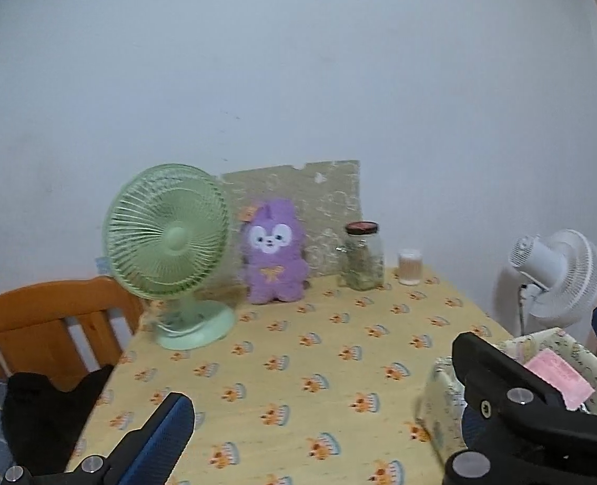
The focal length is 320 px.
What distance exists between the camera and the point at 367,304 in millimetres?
626

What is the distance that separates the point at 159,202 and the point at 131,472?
1.424 ft

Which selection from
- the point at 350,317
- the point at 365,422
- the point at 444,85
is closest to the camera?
the point at 365,422

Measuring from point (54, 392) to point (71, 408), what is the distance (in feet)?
0.23

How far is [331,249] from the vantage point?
0.78 metres

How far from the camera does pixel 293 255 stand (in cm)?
68.1

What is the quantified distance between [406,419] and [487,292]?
2.288 ft

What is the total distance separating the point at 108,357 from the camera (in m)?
0.76

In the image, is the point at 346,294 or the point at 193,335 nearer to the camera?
the point at 193,335

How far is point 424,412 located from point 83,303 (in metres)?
0.82

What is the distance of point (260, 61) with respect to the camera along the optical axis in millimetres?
653

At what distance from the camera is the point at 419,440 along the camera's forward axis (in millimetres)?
292

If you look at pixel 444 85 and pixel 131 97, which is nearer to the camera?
pixel 131 97

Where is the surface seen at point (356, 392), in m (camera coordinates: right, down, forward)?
(0.076, 0.196, 0.389)

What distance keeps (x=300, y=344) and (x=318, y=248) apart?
1.006 ft

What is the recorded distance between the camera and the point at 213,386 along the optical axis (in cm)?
43.2

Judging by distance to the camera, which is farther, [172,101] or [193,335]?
[172,101]

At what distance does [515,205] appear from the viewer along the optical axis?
79.2 cm

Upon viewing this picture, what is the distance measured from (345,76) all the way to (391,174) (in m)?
0.26

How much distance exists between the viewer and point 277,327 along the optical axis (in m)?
0.58

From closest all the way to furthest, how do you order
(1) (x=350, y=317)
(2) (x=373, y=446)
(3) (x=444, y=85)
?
(2) (x=373, y=446)
(1) (x=350, y=317)
(3) (x=444, y=85)

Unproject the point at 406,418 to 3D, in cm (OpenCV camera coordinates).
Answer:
(12.8, 20.6, 32.8)

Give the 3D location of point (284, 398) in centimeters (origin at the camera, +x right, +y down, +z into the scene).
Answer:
(-2.1, 20.5, 39.5)
